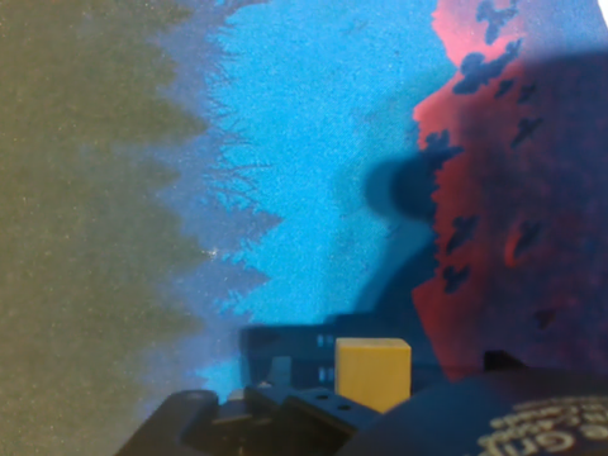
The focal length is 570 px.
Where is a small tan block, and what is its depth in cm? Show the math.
Pixel: (374, 360)
Endpoints: (336, 375), (409, 375)
Apparent size = 409 - 336 = 73 px
Actual size ≈ 2.6 cm
Distance from the camera = focal length * actual size / apparent size = 570 * 2.6 / 73 = 20.3 cm
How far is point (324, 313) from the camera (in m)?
0.240
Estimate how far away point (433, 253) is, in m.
0.240
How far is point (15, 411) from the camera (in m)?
0.237
